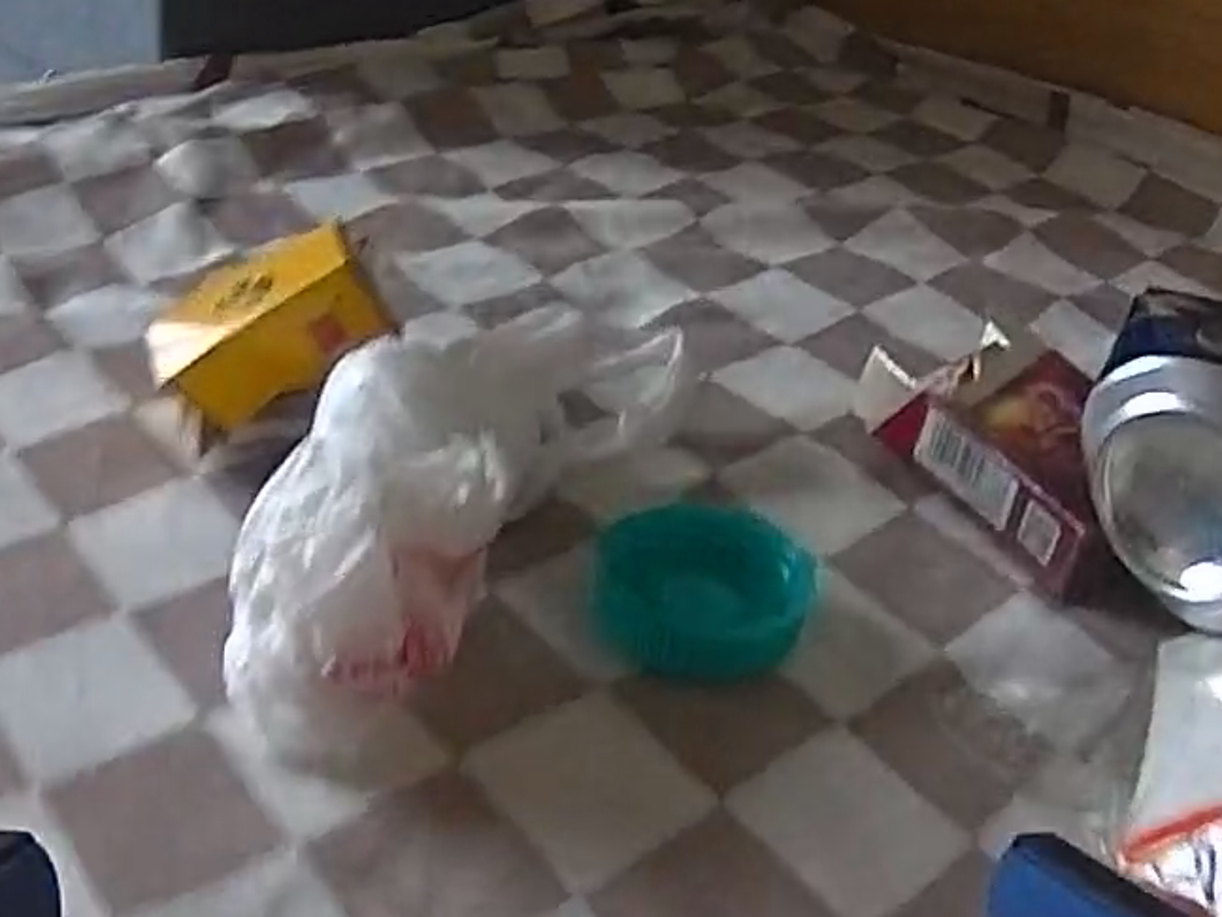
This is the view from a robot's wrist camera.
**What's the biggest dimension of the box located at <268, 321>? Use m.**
0.056 m

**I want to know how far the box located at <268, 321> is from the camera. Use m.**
0.322 m

